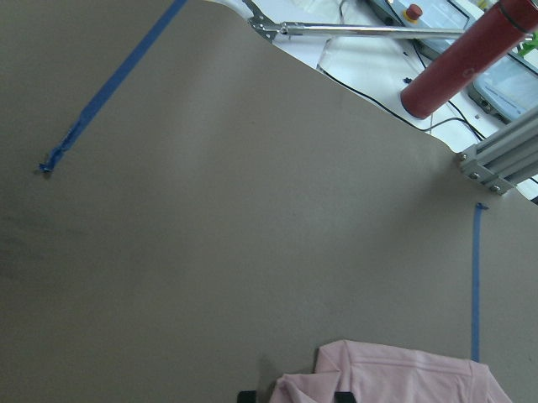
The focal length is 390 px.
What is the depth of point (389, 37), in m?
0.670
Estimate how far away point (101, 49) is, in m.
0.337
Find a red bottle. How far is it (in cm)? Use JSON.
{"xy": [510, 20], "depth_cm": 49.8}
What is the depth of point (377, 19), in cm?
73.8
